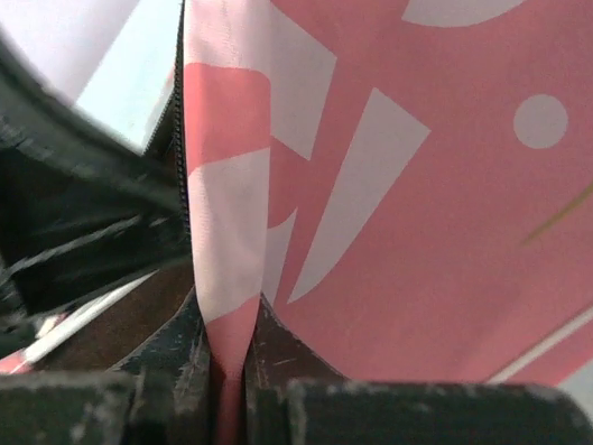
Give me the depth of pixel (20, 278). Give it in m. 0.141 m
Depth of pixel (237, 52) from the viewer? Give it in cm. 10.4 cm
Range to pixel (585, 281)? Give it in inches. 8.9 in
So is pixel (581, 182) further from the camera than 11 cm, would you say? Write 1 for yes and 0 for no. 1
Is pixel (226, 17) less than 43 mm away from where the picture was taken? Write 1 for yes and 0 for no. 0
